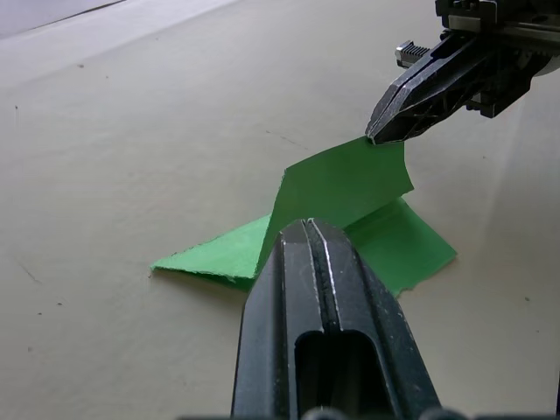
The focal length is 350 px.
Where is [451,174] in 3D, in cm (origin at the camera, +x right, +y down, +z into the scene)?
(11.6, -2.3, 23.2)

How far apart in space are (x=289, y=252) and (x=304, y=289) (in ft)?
0.035

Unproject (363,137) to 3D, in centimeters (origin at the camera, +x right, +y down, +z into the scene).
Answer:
(4.2, -3.5, 17.2)

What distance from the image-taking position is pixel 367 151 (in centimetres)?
17.6

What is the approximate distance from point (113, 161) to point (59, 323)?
0.293 feet

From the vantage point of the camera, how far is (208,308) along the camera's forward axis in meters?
0.152

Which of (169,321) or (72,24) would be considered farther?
(72,24)

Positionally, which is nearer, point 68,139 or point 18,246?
point 18,246

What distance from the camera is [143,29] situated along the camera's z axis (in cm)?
27.6

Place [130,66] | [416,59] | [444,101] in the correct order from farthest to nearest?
[130,66]
[416,59]
[444,101]

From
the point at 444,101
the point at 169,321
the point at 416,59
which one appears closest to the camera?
the point at 169,321

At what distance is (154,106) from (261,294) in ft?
0.628

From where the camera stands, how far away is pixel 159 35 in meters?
0.274

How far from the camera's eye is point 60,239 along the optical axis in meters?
0.157

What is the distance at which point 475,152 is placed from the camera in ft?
0.821

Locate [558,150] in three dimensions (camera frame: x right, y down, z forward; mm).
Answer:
(218, -46, 266)

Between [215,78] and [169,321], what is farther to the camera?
[215,78]

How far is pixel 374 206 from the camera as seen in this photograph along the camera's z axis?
0.618 ft

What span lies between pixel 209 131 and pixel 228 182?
43mm

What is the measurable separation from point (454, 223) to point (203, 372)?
0.162 metres

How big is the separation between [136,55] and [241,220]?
164 mm

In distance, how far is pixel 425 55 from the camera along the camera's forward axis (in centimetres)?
18.4

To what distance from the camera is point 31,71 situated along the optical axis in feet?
0.733
